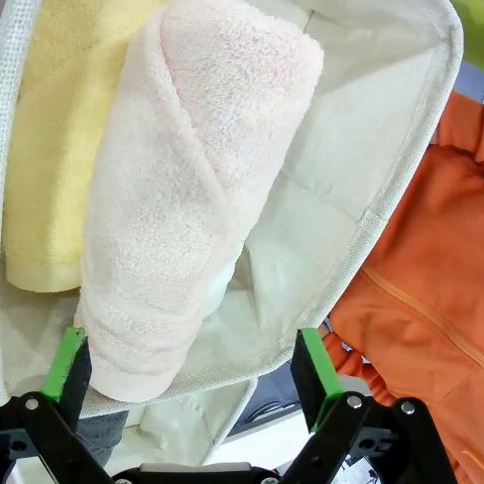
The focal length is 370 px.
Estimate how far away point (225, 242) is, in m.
0.149
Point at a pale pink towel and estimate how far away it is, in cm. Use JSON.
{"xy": [187, 192], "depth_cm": 12.9}
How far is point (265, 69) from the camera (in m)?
0.105
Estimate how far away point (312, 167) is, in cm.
24.7
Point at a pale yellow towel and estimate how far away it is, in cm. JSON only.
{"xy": [55, 151], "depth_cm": 16.1}
